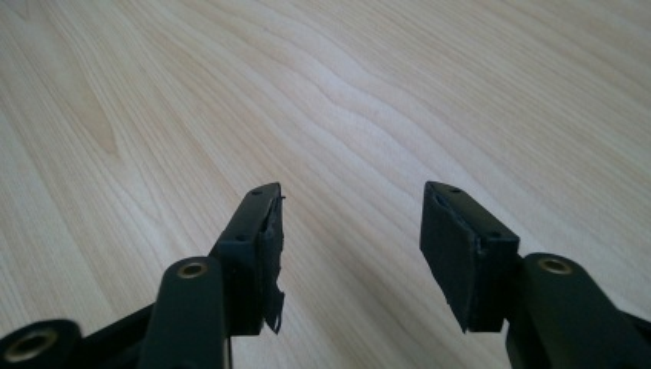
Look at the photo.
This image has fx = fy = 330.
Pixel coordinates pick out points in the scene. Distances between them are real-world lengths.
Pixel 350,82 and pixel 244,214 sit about 0.125 m from each other.
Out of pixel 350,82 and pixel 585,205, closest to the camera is pixel 585,205.
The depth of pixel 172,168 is 0.174 m.
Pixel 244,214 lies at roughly 0.083 m from the camera.
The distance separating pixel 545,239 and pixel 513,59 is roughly 0.099 m.
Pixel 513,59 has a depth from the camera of 0.180 m.
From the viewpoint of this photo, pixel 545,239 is 0.144 m away.
